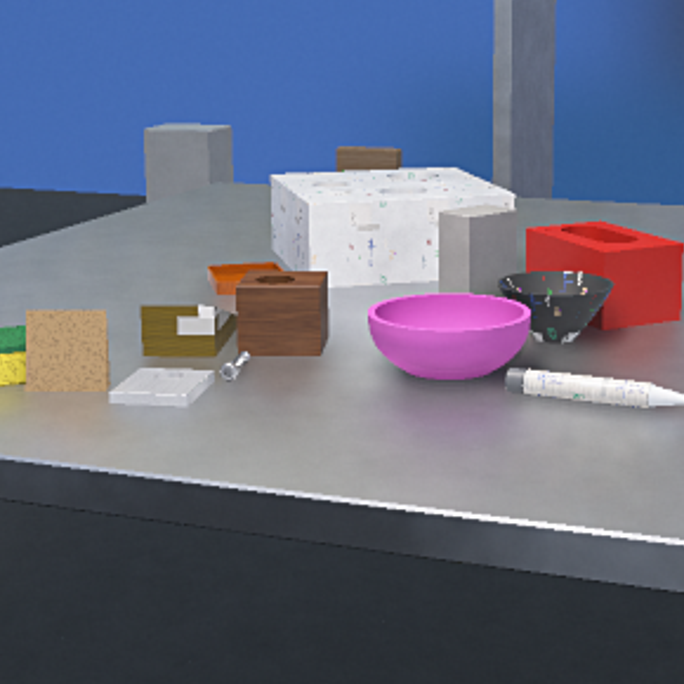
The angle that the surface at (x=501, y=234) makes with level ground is 90 degrees.
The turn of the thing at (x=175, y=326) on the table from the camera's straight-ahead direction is 6 degrees.
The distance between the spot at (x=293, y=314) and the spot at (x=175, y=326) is 3.5 inches.
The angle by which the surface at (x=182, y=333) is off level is 90 degrees.
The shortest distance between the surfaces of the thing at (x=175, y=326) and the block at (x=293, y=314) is 0.6 inches.
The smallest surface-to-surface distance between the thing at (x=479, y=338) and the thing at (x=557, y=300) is 0.7 inches.
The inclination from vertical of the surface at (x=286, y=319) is 0 degrees.
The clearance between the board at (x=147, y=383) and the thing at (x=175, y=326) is 2.3 inches.
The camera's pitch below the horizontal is 15 degrees.
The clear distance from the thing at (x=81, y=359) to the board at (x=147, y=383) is 0.5 inches.
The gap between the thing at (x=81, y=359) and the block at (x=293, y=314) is 4.4 inches.
